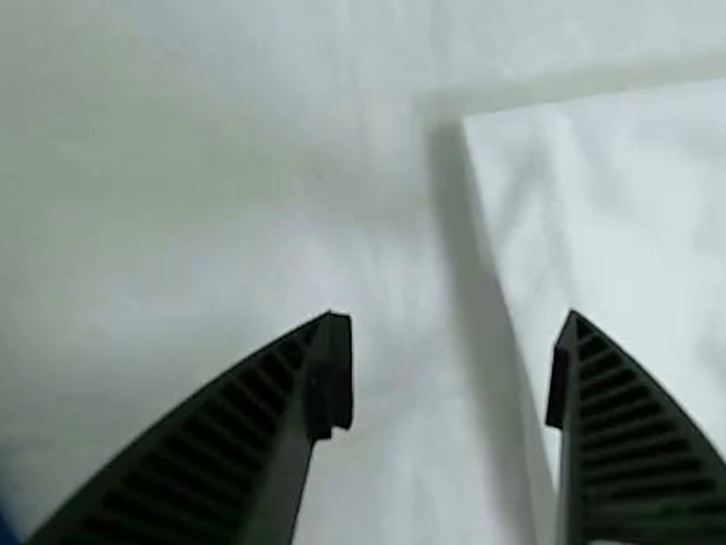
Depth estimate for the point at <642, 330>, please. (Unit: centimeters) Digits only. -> 15.4
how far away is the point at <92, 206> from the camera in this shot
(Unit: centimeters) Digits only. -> 15.1
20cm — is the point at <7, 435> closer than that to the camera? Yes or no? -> yes
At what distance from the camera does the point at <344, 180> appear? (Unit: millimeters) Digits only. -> 146
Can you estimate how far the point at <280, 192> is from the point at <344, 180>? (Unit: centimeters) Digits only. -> 1.2
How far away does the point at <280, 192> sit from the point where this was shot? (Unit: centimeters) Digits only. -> 14.7
